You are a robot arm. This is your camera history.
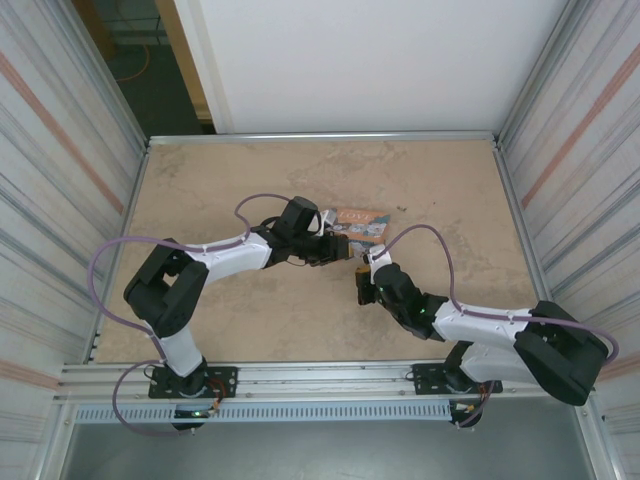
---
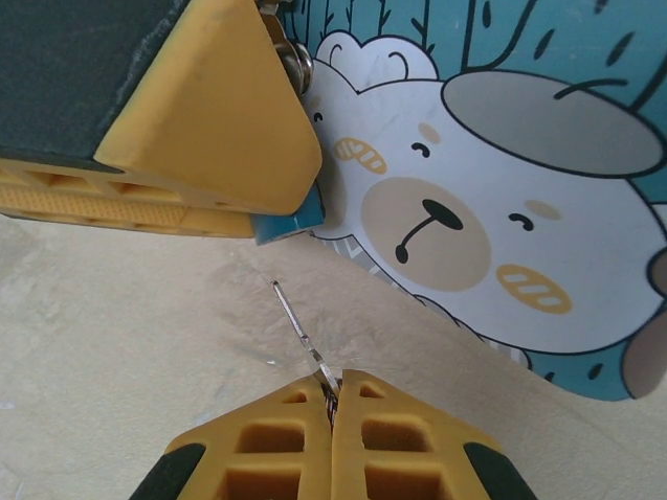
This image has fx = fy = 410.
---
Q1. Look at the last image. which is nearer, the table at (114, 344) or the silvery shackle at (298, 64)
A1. silvery shackle

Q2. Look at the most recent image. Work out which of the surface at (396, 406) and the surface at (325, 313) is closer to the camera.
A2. surface at (396, 406)

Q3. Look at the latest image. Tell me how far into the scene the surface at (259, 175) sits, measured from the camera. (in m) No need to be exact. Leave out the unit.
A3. 0.07

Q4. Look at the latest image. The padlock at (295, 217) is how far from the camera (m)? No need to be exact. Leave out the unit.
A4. 0.09

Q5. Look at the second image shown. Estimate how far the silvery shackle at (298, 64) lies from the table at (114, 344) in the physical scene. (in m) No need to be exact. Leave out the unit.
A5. 0.16

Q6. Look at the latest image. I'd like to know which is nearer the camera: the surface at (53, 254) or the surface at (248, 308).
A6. surface at (248, 308)

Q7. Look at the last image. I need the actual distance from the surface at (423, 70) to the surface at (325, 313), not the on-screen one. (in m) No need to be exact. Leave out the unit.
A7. 0.13

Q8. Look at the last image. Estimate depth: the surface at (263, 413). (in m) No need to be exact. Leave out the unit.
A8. 0.07

